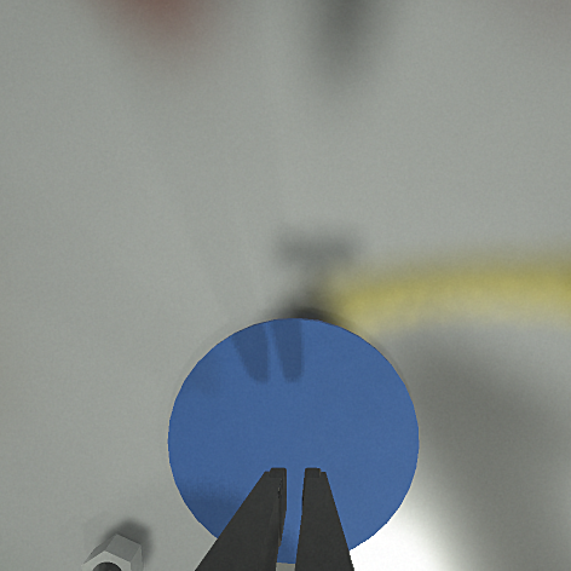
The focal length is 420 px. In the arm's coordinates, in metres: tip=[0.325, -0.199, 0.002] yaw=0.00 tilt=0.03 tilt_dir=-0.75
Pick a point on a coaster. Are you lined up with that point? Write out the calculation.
Coaster: pixel (294, 425)
Going straight down, the gripper lands at: (299, 447)
Error right in the picture ≈ -0.002 m
Error up in the picture ≈ 0.009 m
Picture right, in the arm's axes = (cos(yaw), sin(yaw)) = (cos(0.00), sin(0.00)) = (1.000, 0.000)
Picture up, in the arm's axes = (-sin(yaw), cos(yaw)) = (0.000, 1.000)
Move = error right · picture right + error up · picture up = -0.002 · (1.000, 0.000) + 0.009 · (0.000, 1.000) = (-0.002, 0.009) m
New position = tip + move = (0.325, -0.199) + (-0.002, 0.009) = (0.323, -0.190) m
Distance to move = √((-0.002)² + 0.009²) = 0.009 m
Lined up (within 0.02 m)? 0.009 < 0.02, so yes
